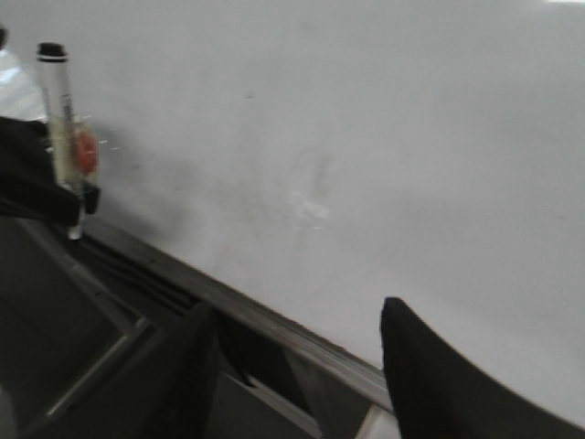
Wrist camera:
Tell me the distance between the camera and the rail at [275, 320]. Answer in centimeters.
32.1
If I'm looking through this camera, how far away is the spot at pixel [175, 273]? Answer in centimeters.
37.4
I want to know how far the whiteboard at [366, 137] is from the camera. Answer in centimeters.
28.3
Compute the depth of the marker at [64, 137] in camera coordinates. Answer in centimeters.
26.9
Is the spot at pixel [251, 57] nearer than 45 cm to the camera or not? (Y/N)
Y.
the spot at pixel [499, 351] or the spot at pixel [91, 302] nearer to camera
spot at pixel [499, 351]
